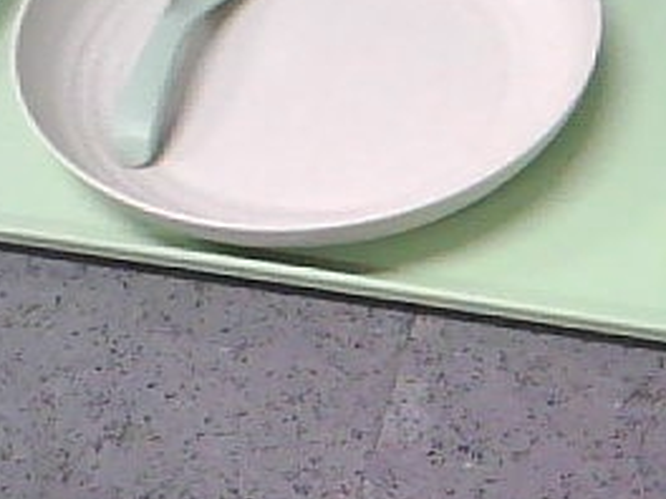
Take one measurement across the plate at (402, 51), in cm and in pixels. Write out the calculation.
Actual span ≈ 22.3 cm
Opposite edges: (16, 85), (599, 12)
Apparent span = √((599 - 16)² + (85 - 12)²) = 588 px
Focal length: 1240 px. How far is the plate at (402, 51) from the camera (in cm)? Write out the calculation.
Depth = focal length × actual span / apparent span = 1240 × 22.3 / 588 = 47.0 cm
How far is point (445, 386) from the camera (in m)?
0.420
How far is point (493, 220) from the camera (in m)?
0.460
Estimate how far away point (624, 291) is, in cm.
43.9
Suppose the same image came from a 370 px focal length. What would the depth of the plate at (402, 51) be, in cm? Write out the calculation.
Depth = focal length × actual span / apparent span = 370 × 22.3 / 588 = 14.0 cm
